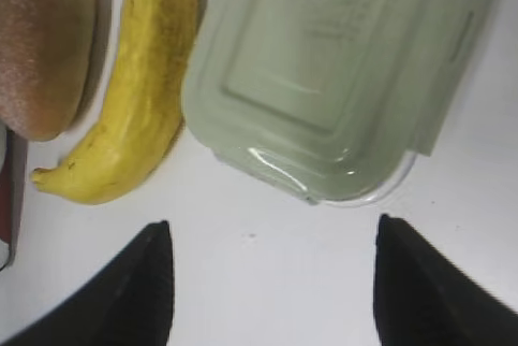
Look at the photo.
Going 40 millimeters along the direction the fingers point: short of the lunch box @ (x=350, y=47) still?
yes
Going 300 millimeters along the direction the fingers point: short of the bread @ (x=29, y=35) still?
no
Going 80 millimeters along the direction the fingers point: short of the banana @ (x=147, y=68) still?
yes
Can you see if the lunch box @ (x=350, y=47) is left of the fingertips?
no
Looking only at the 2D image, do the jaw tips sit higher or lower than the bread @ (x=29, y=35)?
lower
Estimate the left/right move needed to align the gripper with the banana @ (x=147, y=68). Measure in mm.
left by 58 millimeters
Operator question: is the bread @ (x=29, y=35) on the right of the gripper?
no
